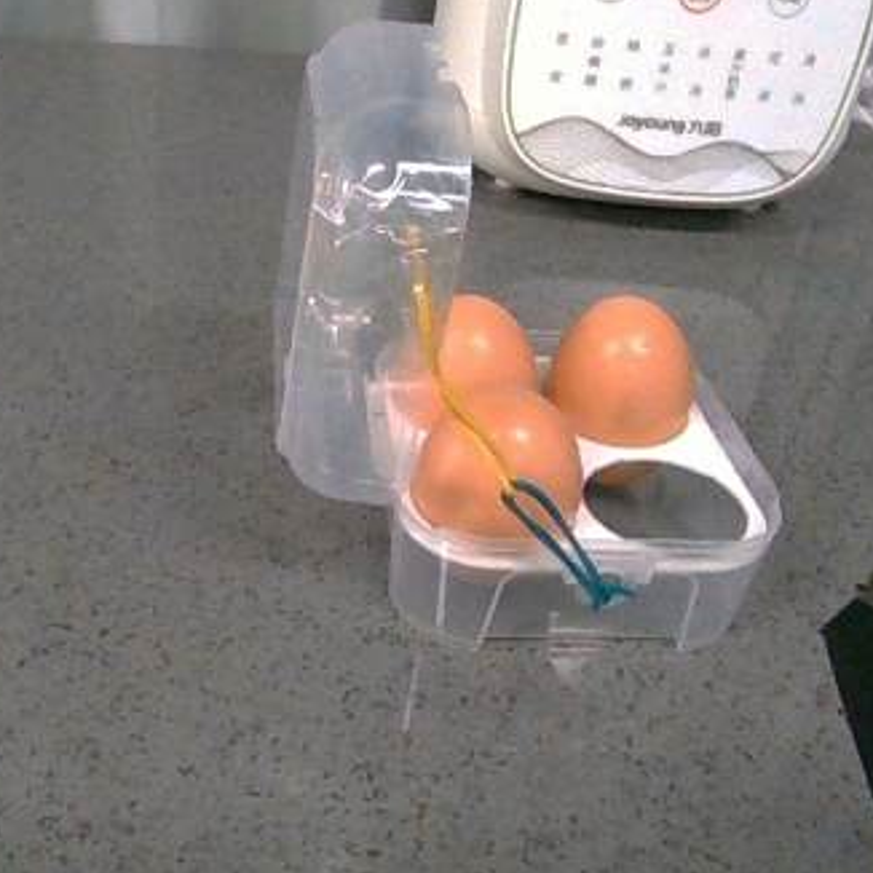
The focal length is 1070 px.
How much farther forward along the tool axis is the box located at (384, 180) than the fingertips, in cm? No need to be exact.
about 14 cm
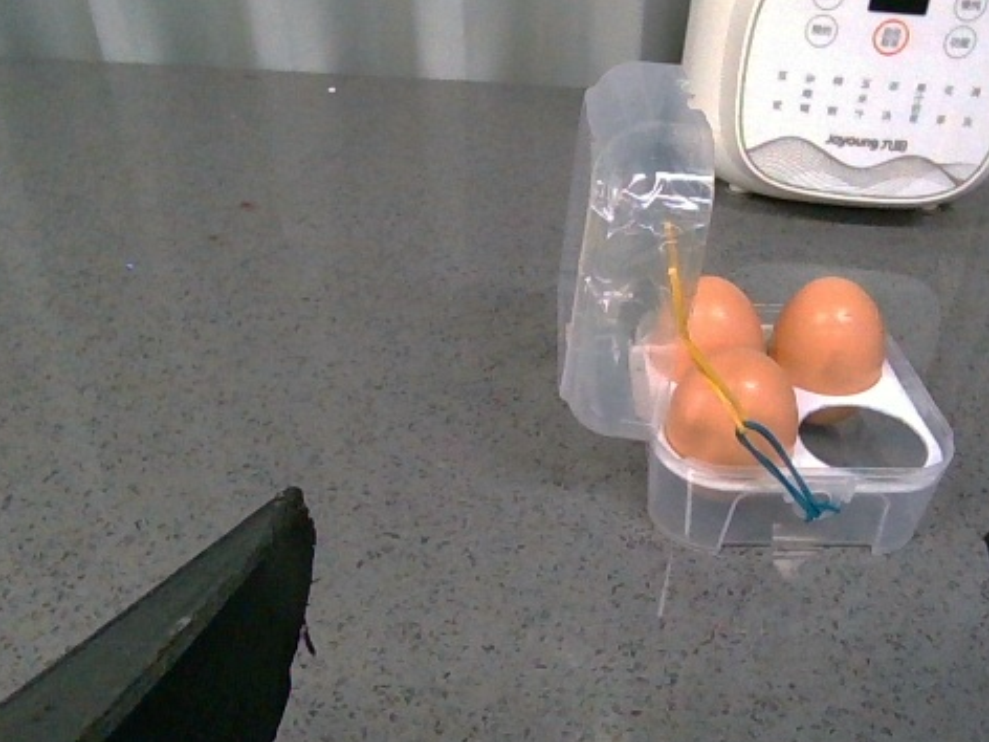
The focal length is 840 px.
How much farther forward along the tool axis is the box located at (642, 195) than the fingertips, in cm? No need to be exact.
about 14 cm
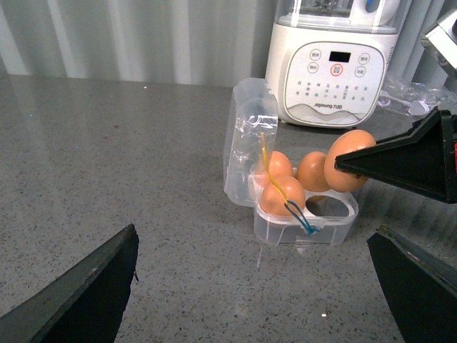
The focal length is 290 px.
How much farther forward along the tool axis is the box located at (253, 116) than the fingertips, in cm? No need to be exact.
about 15 cm
